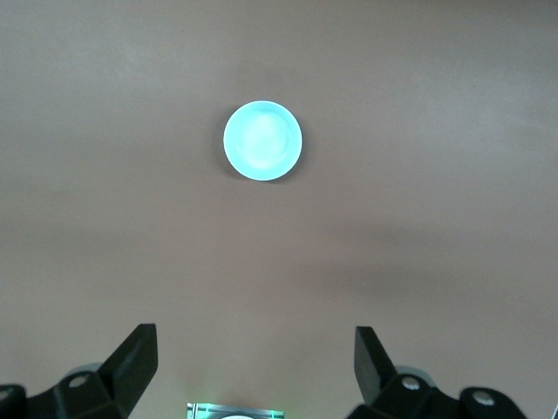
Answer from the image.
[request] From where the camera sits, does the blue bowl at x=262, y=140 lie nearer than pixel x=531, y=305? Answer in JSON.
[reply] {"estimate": true}
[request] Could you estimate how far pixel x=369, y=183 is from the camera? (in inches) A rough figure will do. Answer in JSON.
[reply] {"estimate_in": 23}
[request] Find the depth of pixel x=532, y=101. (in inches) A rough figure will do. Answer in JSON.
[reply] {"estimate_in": 22}
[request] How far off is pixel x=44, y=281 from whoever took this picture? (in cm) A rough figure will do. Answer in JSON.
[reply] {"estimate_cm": 60}
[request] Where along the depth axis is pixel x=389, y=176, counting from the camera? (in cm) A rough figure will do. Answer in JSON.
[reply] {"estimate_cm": 58}
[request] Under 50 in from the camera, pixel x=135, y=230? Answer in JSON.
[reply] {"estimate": true}
